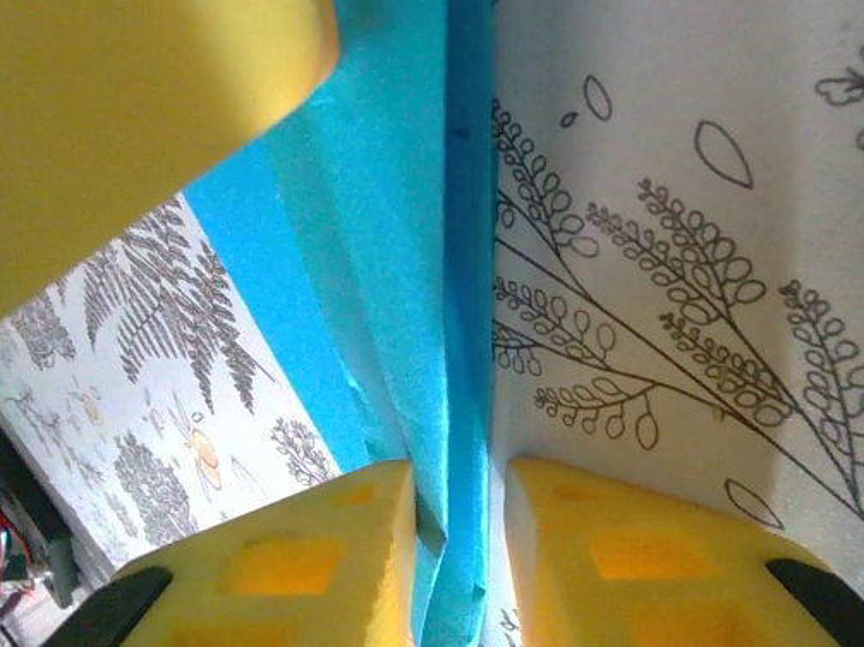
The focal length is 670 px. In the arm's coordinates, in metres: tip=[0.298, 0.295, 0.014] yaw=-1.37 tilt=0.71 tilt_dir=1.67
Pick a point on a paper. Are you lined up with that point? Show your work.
Paper: pixel (749, 119)
Spot straight below the gripper: (467, 489)
Gap right in the image ≈ 0.030 m
Gap up in the image ≈ 0.055 m
Image right, in the arm's axes = (cos(yaw), sin(yaw)) = (cos(-1.37), sin(-1.37)) = (0.199, -0.980)
Image up, in the arm's axes = (-sin(yaw), cos(yaw)) = (0.980, 0.199)
Move = gap right × image right + gap up × image up = 0.030 × (0.199, -0.980) + 0.055 × (0.980, 0.199) = (0.060, -0.018) m
Goal = tip + move = (0.298, 0.295) + (0.060, -0.018) = (0.358, 0.277) m
Length of the move = √(0.060² + (-0.018)²) = 0.063 m
Lined up (within 0.02 m)? 0.063 ≥ 0.02, so no
